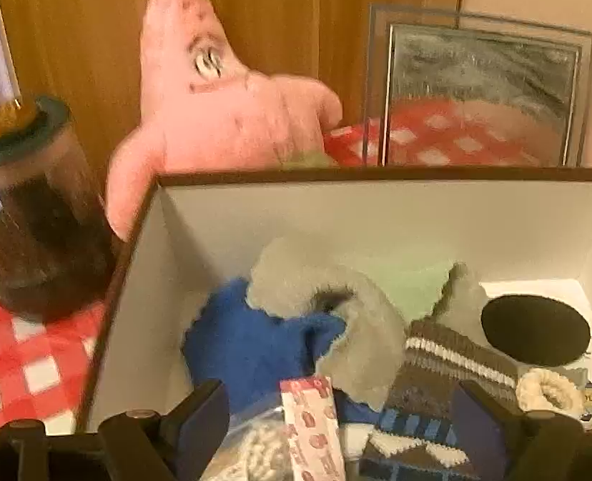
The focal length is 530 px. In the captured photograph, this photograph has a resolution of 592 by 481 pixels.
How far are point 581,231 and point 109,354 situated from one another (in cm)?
34.4

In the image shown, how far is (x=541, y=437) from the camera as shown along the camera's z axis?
0.09 metres

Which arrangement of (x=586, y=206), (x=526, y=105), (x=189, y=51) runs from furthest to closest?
(x=526, y=105) → (x=189, y=51) → (x=586, y=206)

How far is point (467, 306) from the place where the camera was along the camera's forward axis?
38.6 cm

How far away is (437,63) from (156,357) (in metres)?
0.35

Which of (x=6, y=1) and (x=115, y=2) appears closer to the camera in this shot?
(x=6, y=1)

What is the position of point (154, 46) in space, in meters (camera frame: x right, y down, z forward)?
(-0.118, -0.158, 0.407)

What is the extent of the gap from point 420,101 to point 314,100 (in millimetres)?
99

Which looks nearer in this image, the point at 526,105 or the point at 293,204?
the point at 293,204

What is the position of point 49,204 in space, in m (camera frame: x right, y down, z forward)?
(-0.180, -0.027, 0.359)

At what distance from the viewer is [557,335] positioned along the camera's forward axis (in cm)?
35.9

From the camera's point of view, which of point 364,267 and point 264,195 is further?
point 364,267

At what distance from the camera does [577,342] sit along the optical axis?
1.161 feet

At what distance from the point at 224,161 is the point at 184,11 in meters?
0.14

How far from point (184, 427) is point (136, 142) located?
31.7cm

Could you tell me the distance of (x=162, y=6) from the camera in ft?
1.32

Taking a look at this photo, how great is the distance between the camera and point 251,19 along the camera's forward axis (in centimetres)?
48.2

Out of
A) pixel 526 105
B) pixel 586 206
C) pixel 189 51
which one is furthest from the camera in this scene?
pixel 526 105

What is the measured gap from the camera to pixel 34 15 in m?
0.38

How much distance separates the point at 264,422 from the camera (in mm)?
294

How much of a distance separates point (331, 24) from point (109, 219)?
309mm

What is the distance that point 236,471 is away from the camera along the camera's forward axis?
26.8cm

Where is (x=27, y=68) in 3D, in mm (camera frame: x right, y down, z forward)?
(-234, -148, 403)
